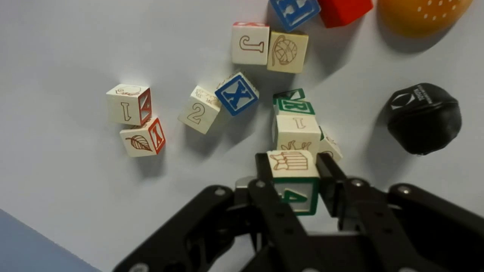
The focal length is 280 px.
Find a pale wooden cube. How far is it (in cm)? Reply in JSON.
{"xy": [197, 116], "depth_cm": 25.7}
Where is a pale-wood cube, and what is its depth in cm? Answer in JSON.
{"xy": [288, 45], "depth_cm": 22.2}
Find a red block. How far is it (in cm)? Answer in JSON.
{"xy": [342, 11], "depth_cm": 20.6}
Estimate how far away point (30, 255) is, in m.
0.398
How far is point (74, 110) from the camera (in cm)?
29.9
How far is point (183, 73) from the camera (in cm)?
27.0
